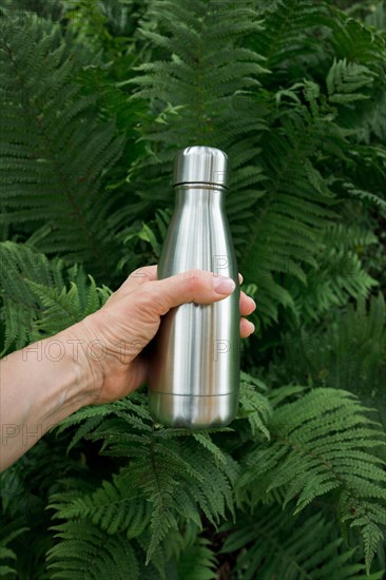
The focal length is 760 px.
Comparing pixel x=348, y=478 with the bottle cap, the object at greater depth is pixel x=348, y=478.
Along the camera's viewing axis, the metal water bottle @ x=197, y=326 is 61.0 centimeters out.
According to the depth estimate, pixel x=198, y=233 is 61.6 centimeters from the camera.
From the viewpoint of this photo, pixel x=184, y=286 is 60.0 centimeters away.
